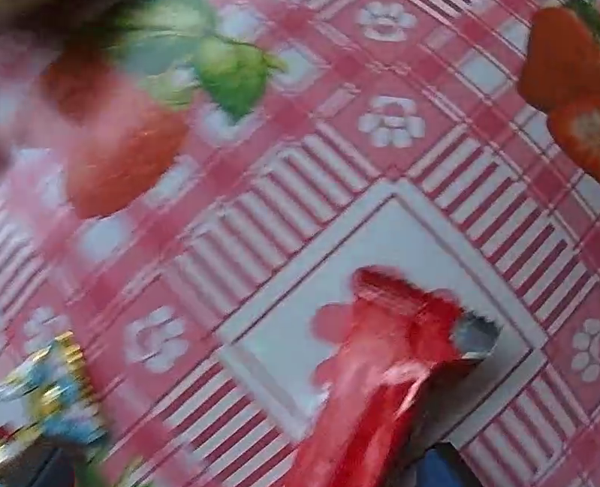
From this vantage point, how far off is the surface at x=361, y=455? Answer in a sentence.
Answer: The surface at x=361, y=455 lies at roughly 11.9 cm from the camera.
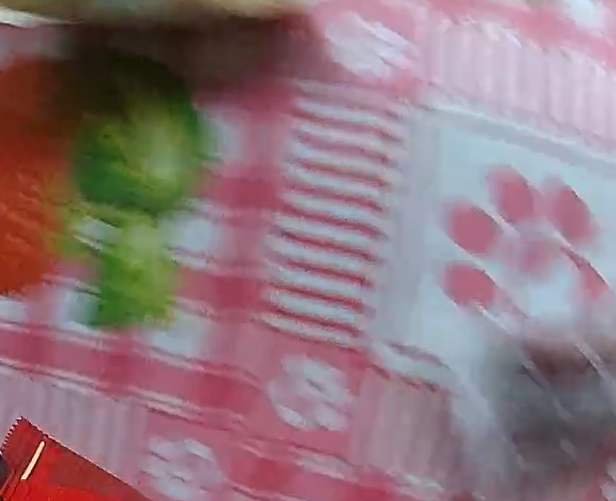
From this vantage point, how far off is the counter at x=516, y=107? Answer in a sentence.
Answer: The counter at x=516, y=107 lies at roughly 14.4 cm from the camera.
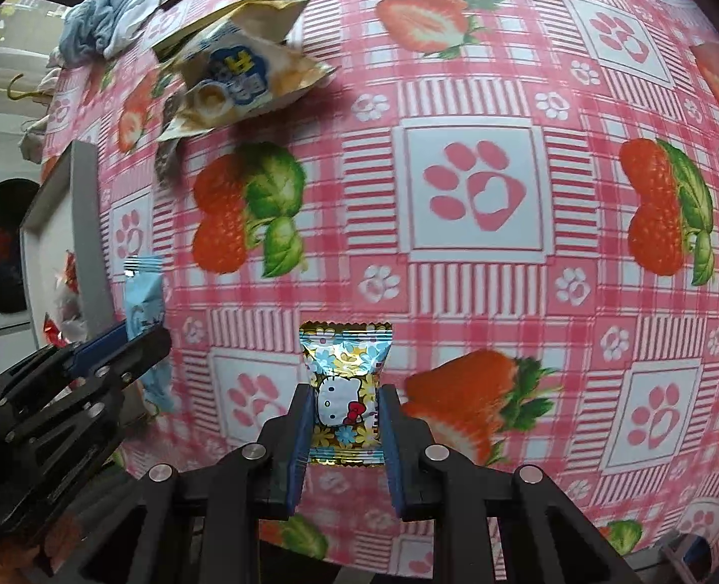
From this vantage point, how far off is the surface at x=374, y=459? Answer in a sentence.
Answer: The surface at x=374, y=459 lies at roughly 10.9 cm from the camera.
